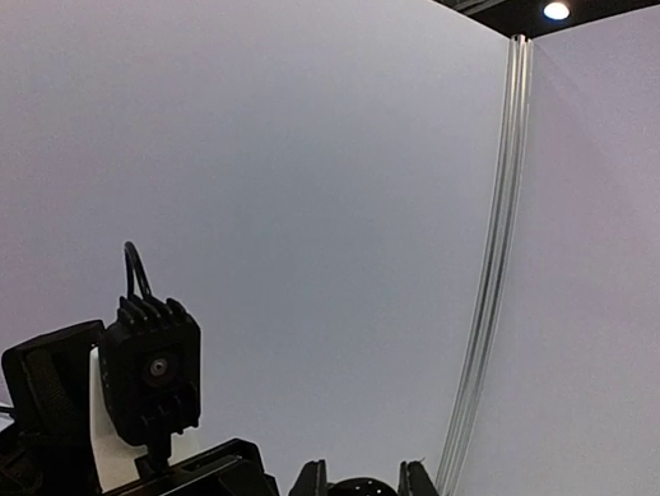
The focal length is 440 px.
Where along the depth axis is the spot at <435, 342>, counting from the camera?
Answer:
698 mm.
I'd like the distance from the camera to the spot at <454, 26>.
Answer:
648 mm.
Which one is closer to the lens, the spot at <372, 221> or the spot at <223, 463>, in this image?
Answer:
The spot at <223, 463>.
Could you estimate how far the spot at <171, 256> is from the camera?
Answer:
517 mm.
